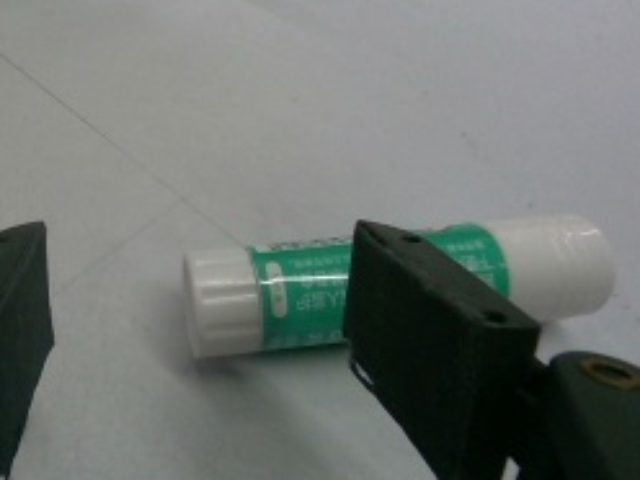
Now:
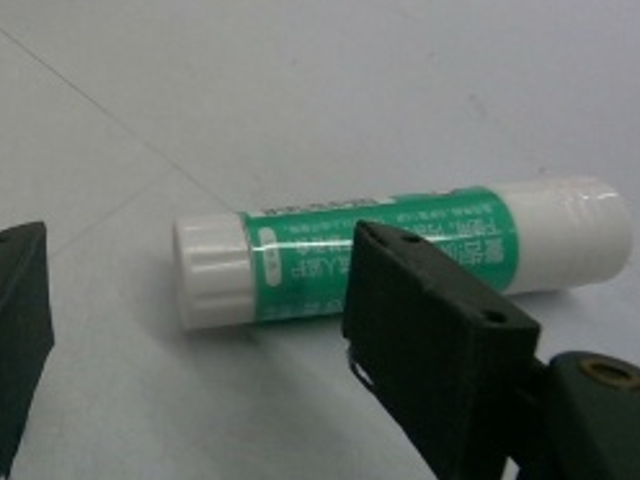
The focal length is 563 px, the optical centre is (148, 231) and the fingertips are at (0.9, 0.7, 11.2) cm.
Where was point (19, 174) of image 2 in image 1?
[33, 205]
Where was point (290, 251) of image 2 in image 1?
[295, 285]
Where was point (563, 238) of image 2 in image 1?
[551, 273]
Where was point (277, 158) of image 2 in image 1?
[280, 192]
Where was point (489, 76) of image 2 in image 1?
[479, 114]
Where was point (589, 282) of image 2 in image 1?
[576, 314]
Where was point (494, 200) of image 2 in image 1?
[485, 236]
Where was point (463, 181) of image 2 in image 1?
[457, 218]
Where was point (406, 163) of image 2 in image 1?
[403, 199]
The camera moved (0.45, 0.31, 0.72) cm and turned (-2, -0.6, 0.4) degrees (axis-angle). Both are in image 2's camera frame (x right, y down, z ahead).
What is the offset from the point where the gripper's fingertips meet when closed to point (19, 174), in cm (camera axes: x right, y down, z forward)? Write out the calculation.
Same point in image 1: (33, 205)
Lens distortion: small
With the camera's turn undone = (33, 205) rotated by (2, 0.6, -0.4) degrees = (39, 186)
Shift in x = 39 − 19 = 20 px
Pixels from centre = 39 − 148 = -109 px
Depth = (focal length × move right − pixels from centre × move ahead) ÷ shift = (563 × 0.45 − (-109) × 0.72) ÷ 20 = (253.35 − (-78.48)) ÷ 20 = 331.83 ÷ 20 = 16.6 cm
Right of the camera = (x − centre x) × depth ÷ focal length = (19 − 148) × 16.6 ÷ 563 = -3.8 cm
Down from the camera = (y − centre y) × depth ÷ focal length = (174 − 231) × 16.6 ÷ 563 = -1.7 cm
Offset = (right, down, depth) − fingertips = (-3.8, -1.7, 16.6) − (0.9, 0.7, 11.2) = (-4.7, -2.4, 5.4) cm
Between the fingers? no
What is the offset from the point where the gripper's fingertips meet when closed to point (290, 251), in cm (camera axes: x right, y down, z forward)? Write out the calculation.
Same point in image 1: (295, 285)
Lens distortion: small
With the camera's turn undone = (295, 285) rotated by (2, 0.6, -0.4) degrees = (301, 264)
Shift in y = 264 − 251 = 13 px
Pixels from centre = 264 − 231 = 33 px
Depth = (focal length × move down − pixels from centre × move ahead) ÷ shift = (563 × 0.31 − 33 × 0.72) ÷ 13 = (174.53 − 23.76) ÷ 13 = 150.77 ÷ 13 = 11.6 cm
Right of the camera = (x − centre x) × depth ÷ focal length = (290 − 148) × 11.6 ÷ 563 = 2.9 cm
Down from the camera = (y − centre y) × depth ÷ focal length = (251 − 231) × 11.6 ÷ 563 = 0.4 cm
Offset = (right, down, depth) − fingertips = (2.9, 0.4, 11.6) − (0.9, 0.7, 11.2) = (2.0, -0.3, 0.4) cm
Between the fingers? maybe
